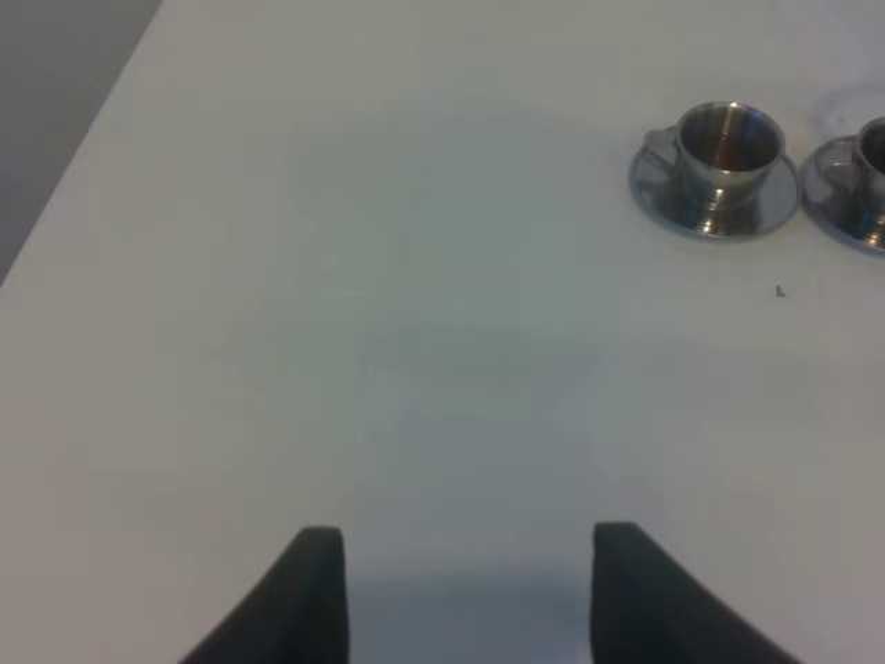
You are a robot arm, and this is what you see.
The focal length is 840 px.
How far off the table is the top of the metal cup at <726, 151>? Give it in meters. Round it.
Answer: 0.03 m
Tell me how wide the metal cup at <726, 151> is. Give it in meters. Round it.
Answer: 0.04 m
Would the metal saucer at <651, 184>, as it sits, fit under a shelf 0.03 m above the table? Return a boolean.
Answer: true
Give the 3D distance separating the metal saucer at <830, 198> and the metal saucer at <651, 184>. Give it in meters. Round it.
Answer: 0.08 m
